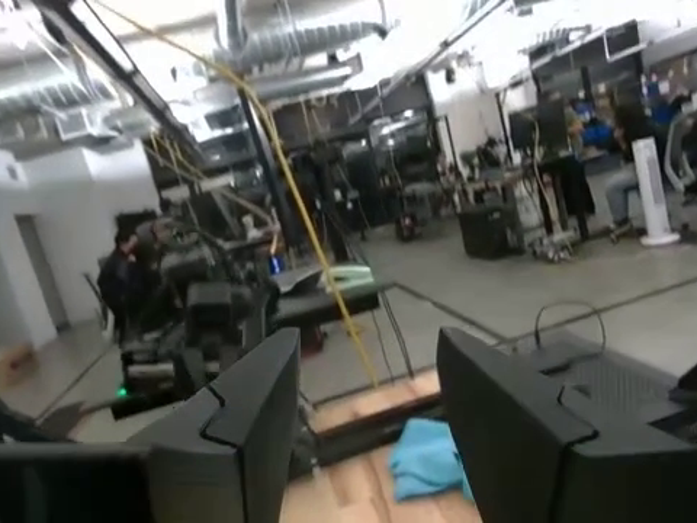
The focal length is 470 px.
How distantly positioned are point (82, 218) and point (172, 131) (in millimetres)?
1411

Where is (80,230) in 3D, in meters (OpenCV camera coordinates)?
(-2.950, -0.344, 5.073)

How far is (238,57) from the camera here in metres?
4.298

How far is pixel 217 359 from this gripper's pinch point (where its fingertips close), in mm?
436

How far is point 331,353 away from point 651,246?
2973 millimetres

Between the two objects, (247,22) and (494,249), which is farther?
(494,249)

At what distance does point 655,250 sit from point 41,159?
606.2cm

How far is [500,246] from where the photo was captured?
16.880 ft

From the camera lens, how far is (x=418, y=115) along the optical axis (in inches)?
218.08

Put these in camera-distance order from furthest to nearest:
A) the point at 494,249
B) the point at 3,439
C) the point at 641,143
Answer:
the point at 494,249, the point at 641,143, the point at 3,439

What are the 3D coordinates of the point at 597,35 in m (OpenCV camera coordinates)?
(2.670, -2.423, 5.124)

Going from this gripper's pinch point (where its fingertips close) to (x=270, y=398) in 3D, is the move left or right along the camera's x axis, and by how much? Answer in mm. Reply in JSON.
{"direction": "left", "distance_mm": 19}

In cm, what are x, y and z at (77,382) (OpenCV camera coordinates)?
(-231.5, 103.6, 392.4)

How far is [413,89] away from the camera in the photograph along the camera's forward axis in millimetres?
5471

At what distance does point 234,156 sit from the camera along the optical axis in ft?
16.923

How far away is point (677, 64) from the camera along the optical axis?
4.819 metres

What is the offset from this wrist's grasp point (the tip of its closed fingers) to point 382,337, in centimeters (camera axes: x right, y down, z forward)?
(25.3, 56.7, 353.2)

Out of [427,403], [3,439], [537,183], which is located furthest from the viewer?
[537,183]

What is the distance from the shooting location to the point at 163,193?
16.774 ft

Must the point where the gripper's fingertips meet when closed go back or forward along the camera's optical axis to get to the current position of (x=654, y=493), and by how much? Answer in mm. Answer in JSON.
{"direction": "back", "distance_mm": 61}

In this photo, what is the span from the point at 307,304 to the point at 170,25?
11.915ft

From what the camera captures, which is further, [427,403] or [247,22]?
[247,22]

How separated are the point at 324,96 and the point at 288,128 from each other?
1.826ft

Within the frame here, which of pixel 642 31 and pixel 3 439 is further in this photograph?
pixel 642 31

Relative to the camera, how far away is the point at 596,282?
3.677 m

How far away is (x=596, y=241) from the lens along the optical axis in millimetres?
4784

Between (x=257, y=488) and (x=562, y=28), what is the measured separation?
20.095 feet
